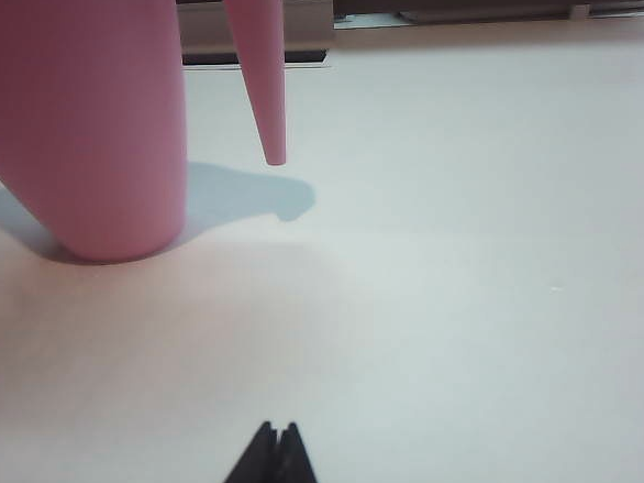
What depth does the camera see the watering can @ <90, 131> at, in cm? 26.6 cm, roughly.
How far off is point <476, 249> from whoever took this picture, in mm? Somewhere near 315 mm.
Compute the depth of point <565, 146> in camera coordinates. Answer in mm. 406 mm or so.
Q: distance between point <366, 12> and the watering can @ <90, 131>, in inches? Approximately 21.6 in.
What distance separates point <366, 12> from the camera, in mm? It's 709 mm away.
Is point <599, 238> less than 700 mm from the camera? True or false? true
